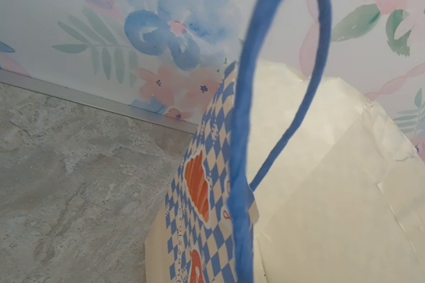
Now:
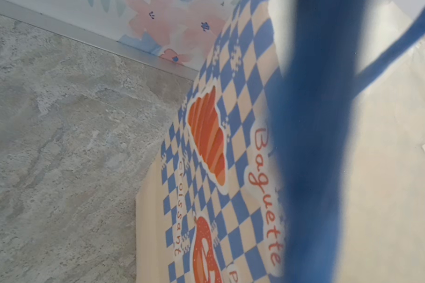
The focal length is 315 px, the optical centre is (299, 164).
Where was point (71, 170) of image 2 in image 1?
[93, 218]
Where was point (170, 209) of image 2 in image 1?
[173, 248]
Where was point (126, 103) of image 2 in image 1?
[137, 158]
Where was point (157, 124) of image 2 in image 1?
[163, 174]
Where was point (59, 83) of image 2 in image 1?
[82, 146]
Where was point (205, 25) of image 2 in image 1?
[204, 88]
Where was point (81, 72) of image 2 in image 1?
[100, 135]
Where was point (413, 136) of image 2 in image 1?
[371, 178]
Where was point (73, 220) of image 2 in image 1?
[94, 261]
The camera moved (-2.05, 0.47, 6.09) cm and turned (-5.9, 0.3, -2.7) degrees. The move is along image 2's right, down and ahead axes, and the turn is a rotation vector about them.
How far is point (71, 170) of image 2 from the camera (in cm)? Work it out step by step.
In image 1: (93, 218)
Lens distortion: small
Corrected for the turn = (93, 218) rotated by (5.9, -0.3, 2.7) degrees = (91, 176)
Parallax in x = 91 - 71 = 20 px
Pixels from centre = 91 - 299 = -208 px
Depth = (focal length * move right - pixels from centre * move ahead) / parallax = (315 * (-2.05) - (-208) * 6.09) / 20 = (-645.75 - (-1266.72)) / 20 = 620.97 / 20 = 31.0 cm
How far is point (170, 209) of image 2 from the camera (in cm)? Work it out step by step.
In image 1: (173, 248)
Lens distortion: small, but non-square pixels can throw off triangulation
Estimated depth: about 22.7 cm
